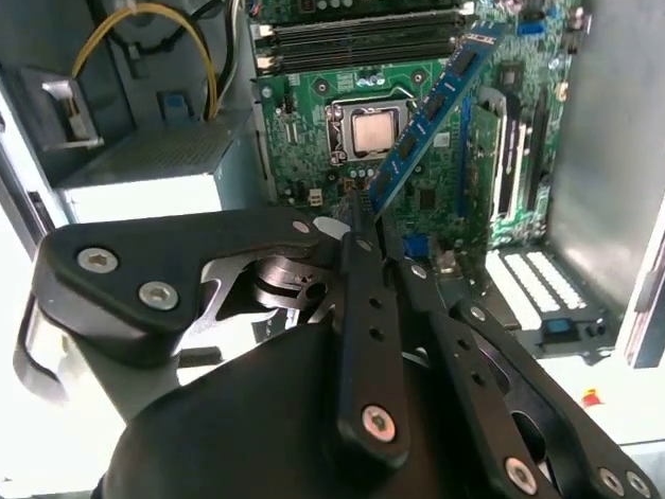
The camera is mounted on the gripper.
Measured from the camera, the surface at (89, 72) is 0.286 metres away.
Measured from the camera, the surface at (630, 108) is 0.269 metres away.
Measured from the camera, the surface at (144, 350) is 0.071 metres away.
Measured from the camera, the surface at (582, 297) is 0.330 metres away.
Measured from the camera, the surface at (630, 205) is 0.279 metres away.
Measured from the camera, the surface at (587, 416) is 0.095 metres away.
